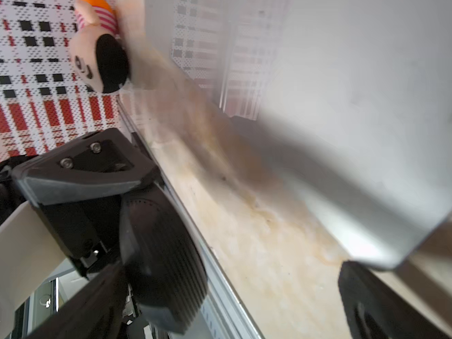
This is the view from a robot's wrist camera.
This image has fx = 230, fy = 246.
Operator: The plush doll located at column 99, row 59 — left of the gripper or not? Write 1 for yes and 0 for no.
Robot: 1
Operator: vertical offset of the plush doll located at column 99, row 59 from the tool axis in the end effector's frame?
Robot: 0.041 m up
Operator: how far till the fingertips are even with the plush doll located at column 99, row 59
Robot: 0.368 m
